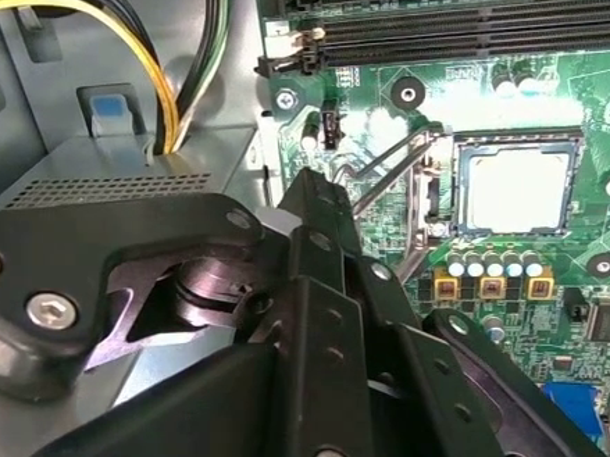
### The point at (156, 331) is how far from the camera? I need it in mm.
112 mm

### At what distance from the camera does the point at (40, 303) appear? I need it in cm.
7.1 cm

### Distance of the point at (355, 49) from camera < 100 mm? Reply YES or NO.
NO

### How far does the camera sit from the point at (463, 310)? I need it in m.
0.246 m

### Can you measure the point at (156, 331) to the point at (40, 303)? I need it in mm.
43 mm

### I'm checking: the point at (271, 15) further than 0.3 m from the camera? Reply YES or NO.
NO

